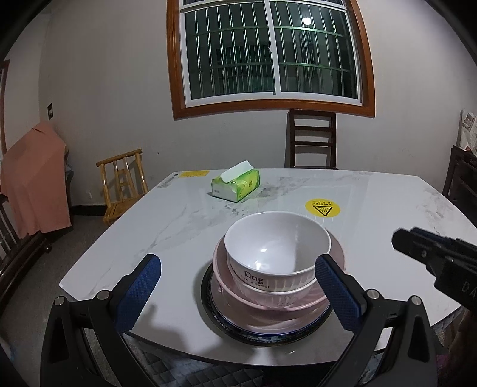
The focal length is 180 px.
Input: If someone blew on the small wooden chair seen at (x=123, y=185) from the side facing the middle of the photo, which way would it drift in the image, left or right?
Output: left
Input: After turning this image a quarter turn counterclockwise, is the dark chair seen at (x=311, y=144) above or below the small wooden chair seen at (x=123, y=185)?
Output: above
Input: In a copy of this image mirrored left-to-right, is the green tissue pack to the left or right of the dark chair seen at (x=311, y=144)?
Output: right
